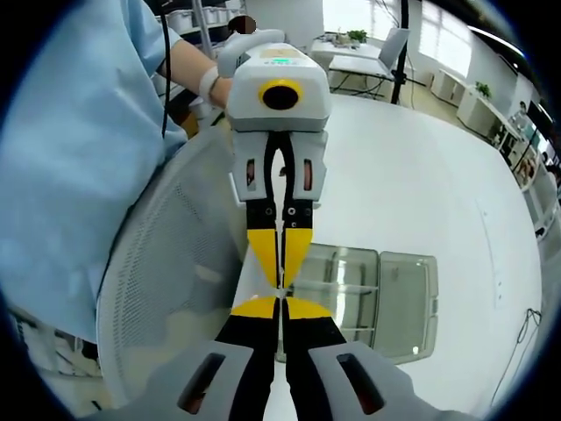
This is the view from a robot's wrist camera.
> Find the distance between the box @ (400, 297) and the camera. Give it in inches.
8.0
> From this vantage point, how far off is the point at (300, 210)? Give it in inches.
5.4
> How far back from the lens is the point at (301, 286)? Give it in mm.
256
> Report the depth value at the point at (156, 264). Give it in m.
0.207
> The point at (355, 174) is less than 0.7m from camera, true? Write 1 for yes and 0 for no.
1
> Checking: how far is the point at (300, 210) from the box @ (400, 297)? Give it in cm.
20.6
